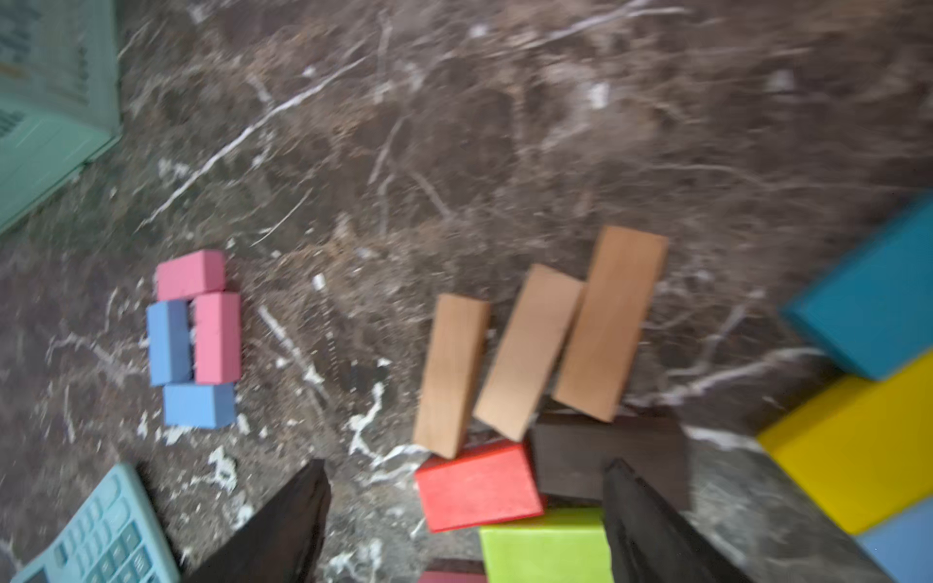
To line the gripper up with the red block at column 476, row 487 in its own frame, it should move 6 millimeters to the right and 61 millimeters down.
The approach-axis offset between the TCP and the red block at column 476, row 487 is 39 millimeters.
